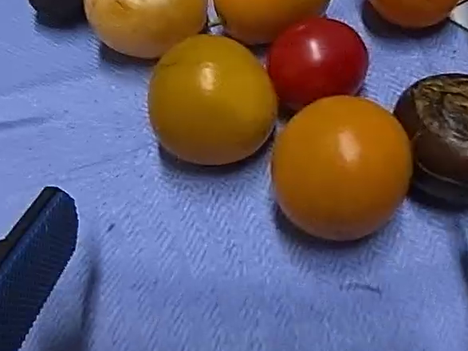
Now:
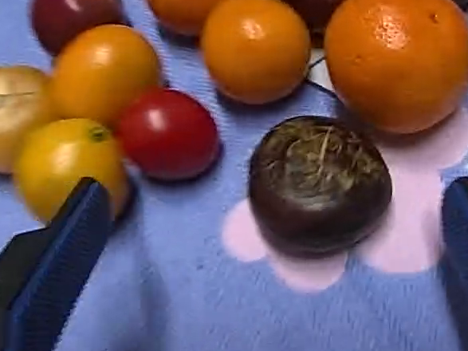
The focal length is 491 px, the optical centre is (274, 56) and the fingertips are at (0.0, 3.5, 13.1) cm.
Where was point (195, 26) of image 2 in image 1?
out of view
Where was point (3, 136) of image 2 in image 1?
[146, 9]
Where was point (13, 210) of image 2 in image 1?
[126, 97]
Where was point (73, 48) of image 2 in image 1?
out of view
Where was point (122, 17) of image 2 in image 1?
out of view
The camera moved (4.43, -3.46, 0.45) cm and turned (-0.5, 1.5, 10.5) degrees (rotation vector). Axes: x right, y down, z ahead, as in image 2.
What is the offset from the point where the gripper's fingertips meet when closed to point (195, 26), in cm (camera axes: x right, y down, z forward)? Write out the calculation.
Match in image 1: out of view, so can't triangulate
Depth by eye ≈ 17.5 cm
Right of the camera = (x - centre x) · depth / focal length = (195 - 274) · 17.5 / 491 = -2.8 cm
Down from the camera = (y - centre y) · depth / focal length = (26 - 56) · 17.5 / 491 = -1.1 cm
From the fingertips = (right, down, depth) - fingertips = (-2.8, -1.1, 17.5) - (0.0, 3.5, 13.1) = (-2.8, -4.6, 4.4) cm
Between the fingers? no
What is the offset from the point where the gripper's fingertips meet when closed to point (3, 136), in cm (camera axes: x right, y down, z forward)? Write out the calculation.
Match in image 1: (146, 9)
Lens distortion: too large to triangulate
Depth by eye ≈ 14.5 cm
Right of the camera ≈ -9.1 cm
Down from the camera ≈ 2.7 cm
From the fingertips = (right, down, depth) - fingertips = (-9.1, 2.7, 14.5) - (0.0, 3.5, 13.1) = (-9.1, -0.8, 1.4) cm
Between the fingers? no
